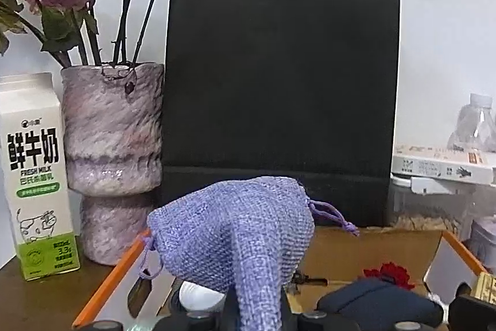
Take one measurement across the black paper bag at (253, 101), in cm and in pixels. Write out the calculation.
Real size ≈ 24.9 cm
Endpoints: (164, 95), (394, 111)
Size in the image = sqrt((394 - 164)^2 + (111 - 95)^2) = 231 px
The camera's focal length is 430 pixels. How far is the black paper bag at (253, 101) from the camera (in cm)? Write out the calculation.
Depth = focal length * real size / size in the image = 430 * 24.9 / 231 = 46.4 cm
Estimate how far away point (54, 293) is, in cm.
42.6
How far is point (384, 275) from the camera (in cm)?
42.8
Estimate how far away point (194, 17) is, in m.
0.43
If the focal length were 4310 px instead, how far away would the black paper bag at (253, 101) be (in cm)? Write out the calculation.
Depth = focal length * real size / size in the image = 4310 * 24.9 / 231 = 464.6 cm
